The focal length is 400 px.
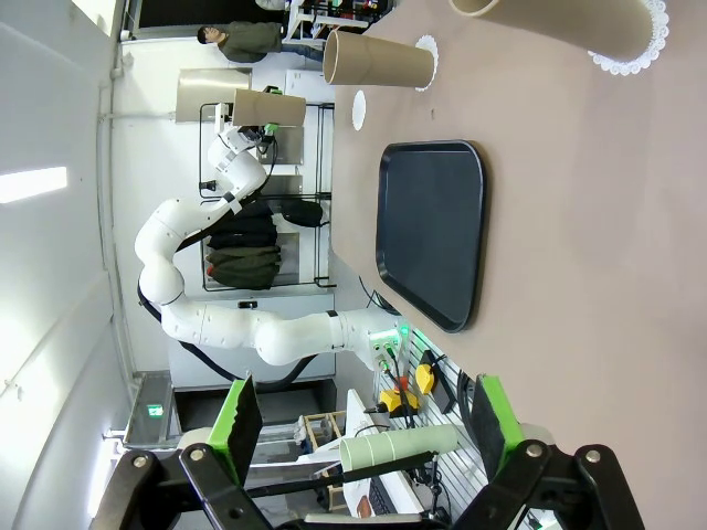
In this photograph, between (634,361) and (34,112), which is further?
(34,112)

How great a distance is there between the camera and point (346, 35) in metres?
0.495

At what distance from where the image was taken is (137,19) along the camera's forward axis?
3.304m

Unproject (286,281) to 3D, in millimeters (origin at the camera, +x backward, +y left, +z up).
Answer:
(-4586, 799, -6)

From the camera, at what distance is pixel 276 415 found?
5.215 m

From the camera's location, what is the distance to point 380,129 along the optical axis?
77.5cm

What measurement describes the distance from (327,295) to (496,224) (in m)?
4.115

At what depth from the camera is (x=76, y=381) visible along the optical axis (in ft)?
8.601

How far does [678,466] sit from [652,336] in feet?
0.366

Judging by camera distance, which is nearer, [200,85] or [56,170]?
[56,170]

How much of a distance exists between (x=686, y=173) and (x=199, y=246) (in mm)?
4365

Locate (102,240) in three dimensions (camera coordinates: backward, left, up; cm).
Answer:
(-354.3, 261.3, 41.6)

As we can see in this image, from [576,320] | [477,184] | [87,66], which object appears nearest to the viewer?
[576,320]

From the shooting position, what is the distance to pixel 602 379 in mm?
307

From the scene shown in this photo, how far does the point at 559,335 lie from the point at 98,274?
4.133 meters

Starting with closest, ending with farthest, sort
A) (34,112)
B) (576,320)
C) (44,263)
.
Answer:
(576,320), (34,112), (44,263)

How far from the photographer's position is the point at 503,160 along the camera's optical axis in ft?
1.409

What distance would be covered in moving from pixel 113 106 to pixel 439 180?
14.209 feet

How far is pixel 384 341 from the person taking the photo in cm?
105.3

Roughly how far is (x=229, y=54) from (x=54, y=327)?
9.487 feet

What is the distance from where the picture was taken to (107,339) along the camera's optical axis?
3.532 meters

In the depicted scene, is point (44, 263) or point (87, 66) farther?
point (87, 66)

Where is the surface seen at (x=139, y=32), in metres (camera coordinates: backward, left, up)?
(-3.365, 2.392, 2.746)
